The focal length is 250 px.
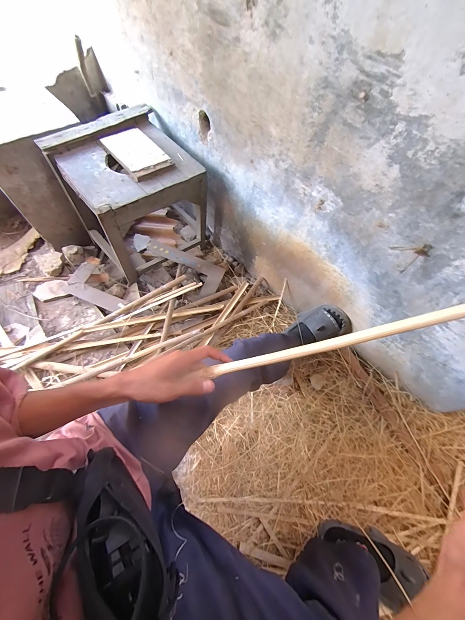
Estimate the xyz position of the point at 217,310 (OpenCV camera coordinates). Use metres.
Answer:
(-0.062, 0.003, 1.054)

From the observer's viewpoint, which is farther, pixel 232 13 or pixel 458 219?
pixel 232 13

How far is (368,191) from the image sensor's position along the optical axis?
1.928 feet

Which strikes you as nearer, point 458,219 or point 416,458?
point 458,219

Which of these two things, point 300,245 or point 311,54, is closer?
point 311,54

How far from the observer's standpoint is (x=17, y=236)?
1.213 m

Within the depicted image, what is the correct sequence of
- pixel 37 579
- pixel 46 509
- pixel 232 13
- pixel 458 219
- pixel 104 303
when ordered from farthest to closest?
pixel 104 303 > pixel 232 13 > pixel 458 219 > pixel 46 509 > pixel 37 579

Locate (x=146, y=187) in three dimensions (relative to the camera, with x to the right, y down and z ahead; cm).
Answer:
(-29.4, -42.1, 84.3)

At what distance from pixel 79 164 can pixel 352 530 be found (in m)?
1.454

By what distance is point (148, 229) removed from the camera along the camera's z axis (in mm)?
1291

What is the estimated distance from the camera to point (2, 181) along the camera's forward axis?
93.9 centimetres

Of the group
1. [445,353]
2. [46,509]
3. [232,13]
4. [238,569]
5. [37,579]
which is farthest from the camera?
[445,353]

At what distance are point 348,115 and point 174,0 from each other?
0.628 meters

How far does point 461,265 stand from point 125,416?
2.585 ft

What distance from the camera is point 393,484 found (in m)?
0.758

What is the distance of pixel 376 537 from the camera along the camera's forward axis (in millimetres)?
691

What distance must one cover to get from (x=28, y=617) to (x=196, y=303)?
2.981 ft

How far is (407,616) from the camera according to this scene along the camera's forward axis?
24.4 centimetres

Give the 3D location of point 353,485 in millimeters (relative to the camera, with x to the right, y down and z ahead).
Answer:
(367, 533, 748)

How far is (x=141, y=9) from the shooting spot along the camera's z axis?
32.01 inches

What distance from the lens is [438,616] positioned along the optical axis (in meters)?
0.221

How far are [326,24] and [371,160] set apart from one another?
259 millimetres

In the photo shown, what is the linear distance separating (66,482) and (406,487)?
968 millimetres
